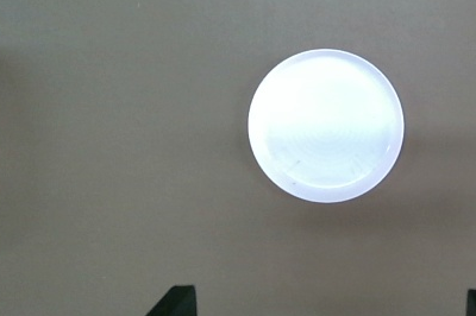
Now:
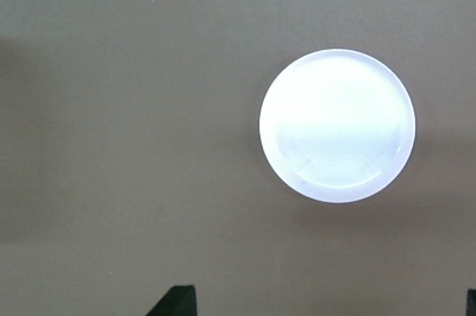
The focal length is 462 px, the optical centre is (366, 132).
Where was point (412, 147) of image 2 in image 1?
[401, 146]
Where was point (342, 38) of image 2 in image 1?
[328, 38]
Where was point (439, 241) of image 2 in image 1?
[432, 239]
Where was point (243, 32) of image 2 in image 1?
[229, 35]
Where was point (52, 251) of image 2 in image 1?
[46, 257]
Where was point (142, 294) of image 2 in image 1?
[136, 298]
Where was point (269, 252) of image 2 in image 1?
[262, 253]
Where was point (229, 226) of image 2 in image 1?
[221, 228]
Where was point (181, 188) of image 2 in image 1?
[172, 191]
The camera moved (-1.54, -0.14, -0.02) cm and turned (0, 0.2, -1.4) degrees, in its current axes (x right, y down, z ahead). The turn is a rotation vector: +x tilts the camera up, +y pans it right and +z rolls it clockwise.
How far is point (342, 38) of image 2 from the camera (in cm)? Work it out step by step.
In image 1: (328, 38)
Lens distortion: small
With the camera's turn undone = (328, 38) rotated by (0, -0.2, 1.4) degrees = (329, 37)
Disparity in x = 329 - 342 = -13 px
Pixels from centre = 329 - 366 = -37 px
Depth = (focal length * move right - pixels from centre * move ahead) / disparity = (462 * (-1.54) - (-37) * (-0.02)) / (-13) = (-711.48 - 0.74) / (-13) = -712.22 / (-13) = 54.8 cm
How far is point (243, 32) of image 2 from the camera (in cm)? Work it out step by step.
In image 1: (229, 35)
Lens distortion: small
With the camera's turn undone = (229, 35) rotated by (0, -0.2, 1.4) degrees = (230, 32)
Disparity in x = 230 - 243 = -13 px
Pixels from centre = 230 - 366 = -136 px
Depth = (focal length * move right - pixels from centre * move ahead) / disparity = (462 * (-1.54) - (-136) * (-0.02)) / (-13) = (-711.48 - 2.72) / (-13) = -714.2 / (-13) = 54.9 cm
